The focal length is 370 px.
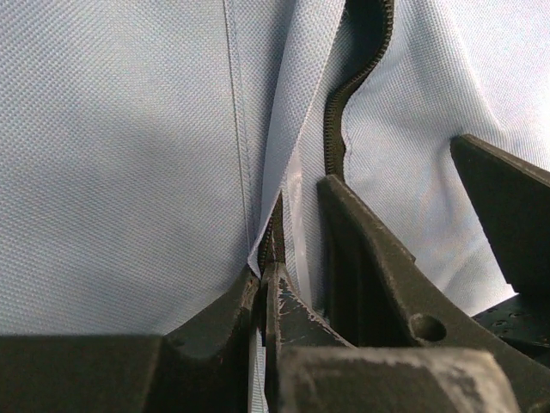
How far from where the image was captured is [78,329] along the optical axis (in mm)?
115

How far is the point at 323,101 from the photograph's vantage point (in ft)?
0.47

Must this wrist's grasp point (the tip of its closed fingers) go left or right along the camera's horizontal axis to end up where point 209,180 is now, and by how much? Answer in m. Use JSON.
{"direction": "left", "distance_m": 0.020}

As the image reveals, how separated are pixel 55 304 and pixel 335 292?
10.0cm

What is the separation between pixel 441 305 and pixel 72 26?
11.9 cm

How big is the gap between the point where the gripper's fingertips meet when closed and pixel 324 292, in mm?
30

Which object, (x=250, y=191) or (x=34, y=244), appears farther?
(x=250, y=191)

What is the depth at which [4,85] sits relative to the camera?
9.5 centimetres

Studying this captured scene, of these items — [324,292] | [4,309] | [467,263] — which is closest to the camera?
[4,309]

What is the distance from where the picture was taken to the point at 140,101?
0.369 ft

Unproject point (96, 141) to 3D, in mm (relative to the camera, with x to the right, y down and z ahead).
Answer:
(-52, -19, 109)

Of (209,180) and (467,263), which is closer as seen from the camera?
(209,180)

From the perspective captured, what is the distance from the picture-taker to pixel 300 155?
0.14 m

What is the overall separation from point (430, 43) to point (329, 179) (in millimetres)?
65

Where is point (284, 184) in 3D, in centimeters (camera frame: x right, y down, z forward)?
(0.4, -0.8, 14.4)

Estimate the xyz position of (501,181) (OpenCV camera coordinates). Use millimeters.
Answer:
(98, -11, 155)

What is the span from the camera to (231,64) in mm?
124

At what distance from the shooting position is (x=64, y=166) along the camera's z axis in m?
0.11

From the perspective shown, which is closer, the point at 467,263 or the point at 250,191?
the point at 250,191

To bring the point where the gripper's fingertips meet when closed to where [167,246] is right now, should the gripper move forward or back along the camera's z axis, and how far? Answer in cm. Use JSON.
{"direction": "back", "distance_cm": 2.2}

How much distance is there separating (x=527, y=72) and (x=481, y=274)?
11.2 centimetres

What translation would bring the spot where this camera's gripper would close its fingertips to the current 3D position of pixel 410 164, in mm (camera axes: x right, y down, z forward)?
(66, -46, 23)

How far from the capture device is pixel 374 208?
6.59 inches

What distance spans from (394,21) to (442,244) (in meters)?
0.11

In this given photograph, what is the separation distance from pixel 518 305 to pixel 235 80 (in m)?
0.15

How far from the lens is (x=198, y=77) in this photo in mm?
121

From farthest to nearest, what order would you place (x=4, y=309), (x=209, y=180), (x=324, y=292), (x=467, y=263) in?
(x=467, y=263)
(x=324, y=292)
(x=209, y=180)
(x=4, y=309)
